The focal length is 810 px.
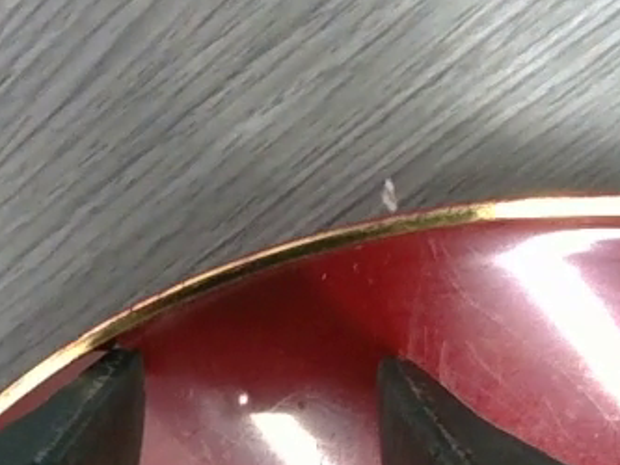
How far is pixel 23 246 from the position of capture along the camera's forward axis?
150 mm

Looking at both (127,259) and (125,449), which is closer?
(125,449)

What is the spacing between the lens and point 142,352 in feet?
0.489

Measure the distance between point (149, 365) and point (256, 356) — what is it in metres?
0.020

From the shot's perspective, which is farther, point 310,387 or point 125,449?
point 310,387

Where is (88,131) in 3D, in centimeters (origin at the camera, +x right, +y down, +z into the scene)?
(-4.0, -1.8, 14.4)

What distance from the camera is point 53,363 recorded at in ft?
0.501

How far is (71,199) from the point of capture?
14.7 centimetres

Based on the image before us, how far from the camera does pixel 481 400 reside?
0.510 ft

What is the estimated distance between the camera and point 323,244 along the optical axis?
0.143 meters

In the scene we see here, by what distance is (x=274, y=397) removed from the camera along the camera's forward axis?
15.5cm

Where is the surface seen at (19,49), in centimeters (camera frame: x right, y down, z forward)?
(-5.1, -3.2, 14.0)

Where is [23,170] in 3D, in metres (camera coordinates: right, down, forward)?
(-0.053, -0.011, 0.146)

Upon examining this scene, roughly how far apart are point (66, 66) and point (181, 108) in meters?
0.022

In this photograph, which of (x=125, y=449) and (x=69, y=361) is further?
(x=69, y=361)

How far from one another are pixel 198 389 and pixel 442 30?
0.260 feet

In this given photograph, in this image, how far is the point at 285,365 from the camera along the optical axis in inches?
6.02

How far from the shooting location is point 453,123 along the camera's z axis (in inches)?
5.58

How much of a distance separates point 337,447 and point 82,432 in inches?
2.76

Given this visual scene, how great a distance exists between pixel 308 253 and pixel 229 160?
22 millimetres
